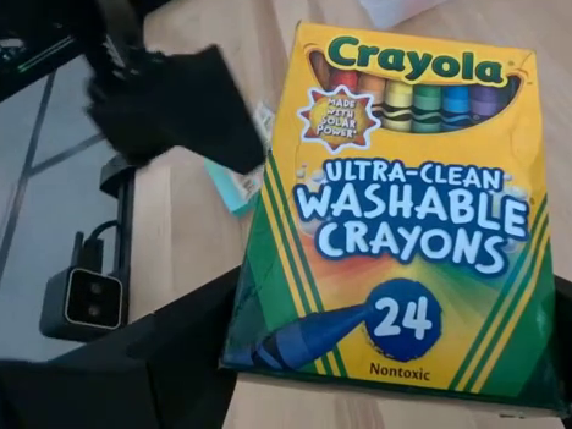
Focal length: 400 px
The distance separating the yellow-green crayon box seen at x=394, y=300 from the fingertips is 0.026 m.
